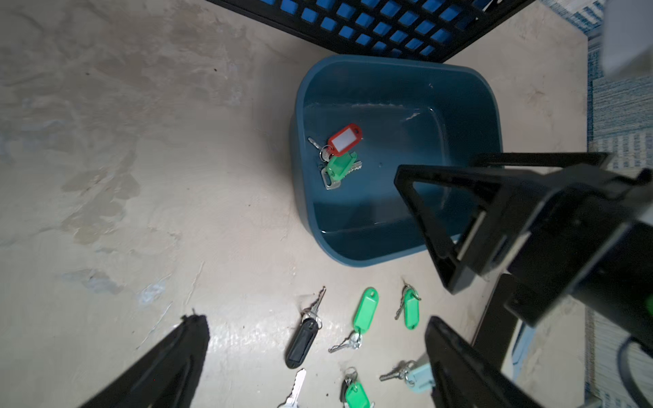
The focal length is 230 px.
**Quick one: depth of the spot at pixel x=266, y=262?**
~8.8 in

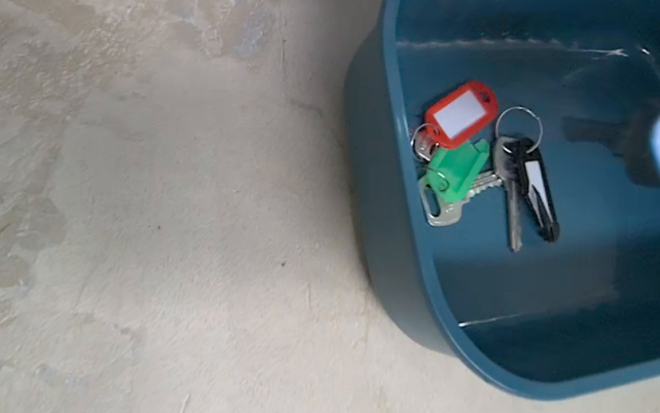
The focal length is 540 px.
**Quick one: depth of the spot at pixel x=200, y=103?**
~8.9 in

